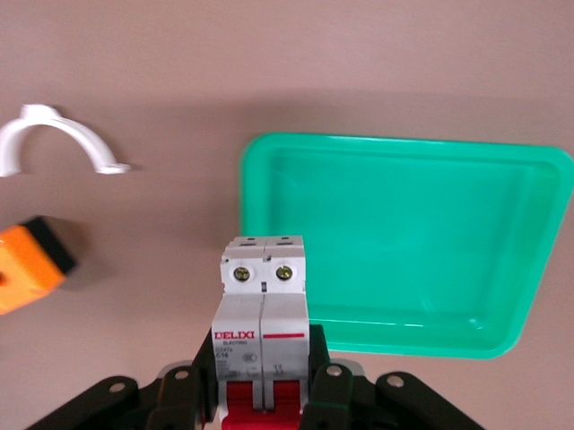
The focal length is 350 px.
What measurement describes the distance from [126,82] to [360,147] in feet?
0.803

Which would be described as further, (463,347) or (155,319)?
(155,319)

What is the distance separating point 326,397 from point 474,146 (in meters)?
0.315

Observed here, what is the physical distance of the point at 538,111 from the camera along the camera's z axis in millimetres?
344

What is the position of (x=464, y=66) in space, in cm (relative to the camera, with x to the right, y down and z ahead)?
(16.9, -14.5, 33.2)

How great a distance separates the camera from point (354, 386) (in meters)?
0.114

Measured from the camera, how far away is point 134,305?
45.6 cm

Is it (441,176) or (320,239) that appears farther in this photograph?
(320,239)

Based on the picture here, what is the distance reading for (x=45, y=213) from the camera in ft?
1.345

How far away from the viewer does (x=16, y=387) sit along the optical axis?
523 millimetres

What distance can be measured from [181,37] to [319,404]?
347mm

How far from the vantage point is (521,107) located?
1.126ft

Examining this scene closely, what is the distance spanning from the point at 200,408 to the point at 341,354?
1.300 feet

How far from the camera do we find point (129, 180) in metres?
0.390

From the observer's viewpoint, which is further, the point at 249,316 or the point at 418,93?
the point at 418,93

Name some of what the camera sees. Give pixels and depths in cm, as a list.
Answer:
- breaker (263, 304): 13.5 cm
- tray (404, 232): 40.0 cm

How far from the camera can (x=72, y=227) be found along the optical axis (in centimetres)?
41.6

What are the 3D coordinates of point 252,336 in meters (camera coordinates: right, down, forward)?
(-0.013, 0.043, 0.125)
